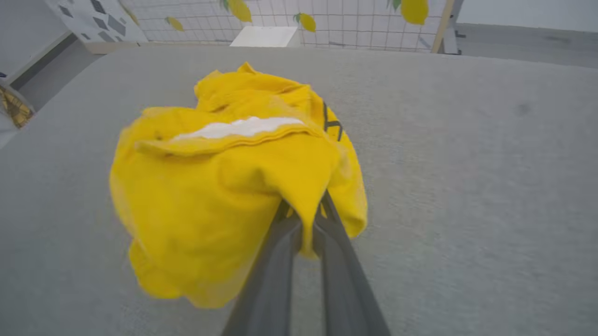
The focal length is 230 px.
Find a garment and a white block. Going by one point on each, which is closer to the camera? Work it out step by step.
Garment: pixel (250, 127), depth: about 12.6 cm
White block: pixel (256, 36), depth: about 81.1 cm
Compare the depths: 12.6 < 81.1
Answer: garment
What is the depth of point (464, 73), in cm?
27.0
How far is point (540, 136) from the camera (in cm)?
20.8
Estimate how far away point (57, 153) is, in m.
0.308
